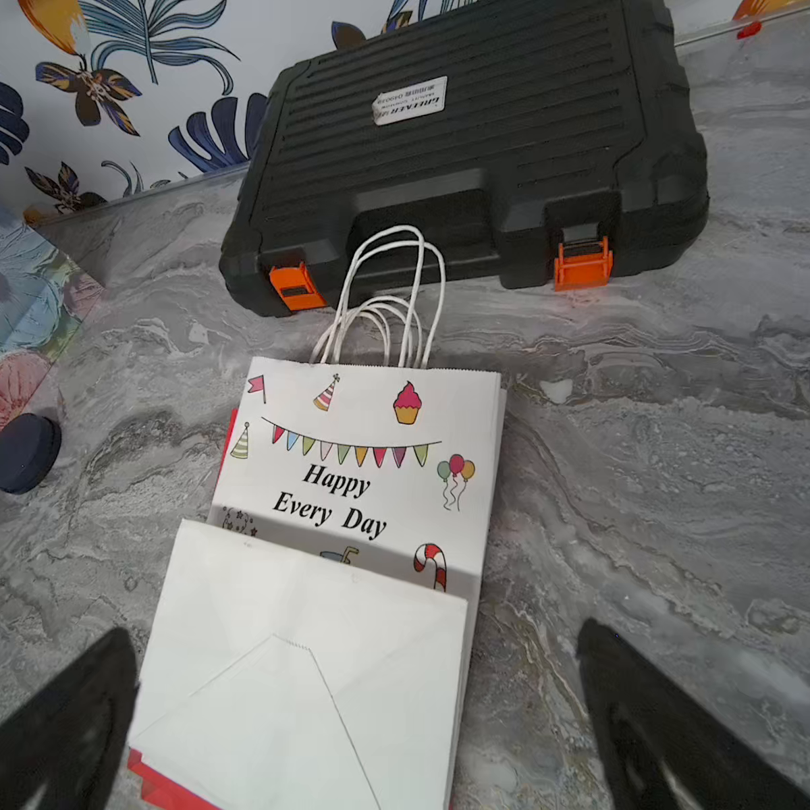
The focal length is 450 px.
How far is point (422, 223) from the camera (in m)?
0.37
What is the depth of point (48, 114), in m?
0.61
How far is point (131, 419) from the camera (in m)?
0.47
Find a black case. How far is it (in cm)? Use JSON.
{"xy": [559, 144], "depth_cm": 33.0}
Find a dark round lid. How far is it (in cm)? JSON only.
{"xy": [24, 448], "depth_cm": 48.0}
